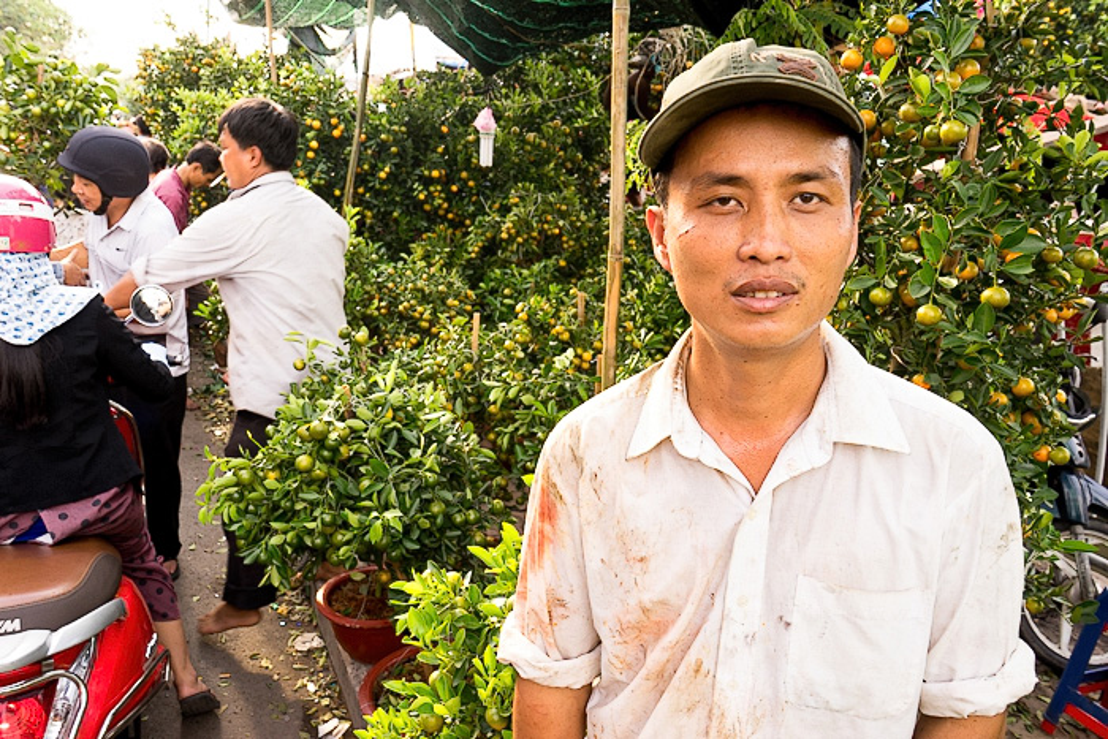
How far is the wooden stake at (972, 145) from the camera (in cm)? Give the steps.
Edges: (975, 123), (968, 161)
True size ~ 9.8 cm
Size in the image = sqrt((975 - 968)**2 + (161 - 123)**2) = 39 px
Focal length ~ 820 px
Depth = focal length * true size / size in the image = 820 * 9.8 / 39 = 206.1 cm
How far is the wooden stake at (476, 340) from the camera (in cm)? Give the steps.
Edges: (476, 311), (474, 362)
True size ~ 25.7 cm
Size in the image = sqrt((476 - 474)**2 + (362 - 311)**2) = 51 px
Depth = focal length * true size / size in the image = 820 * 25.7 / 51 = 413.2 cm
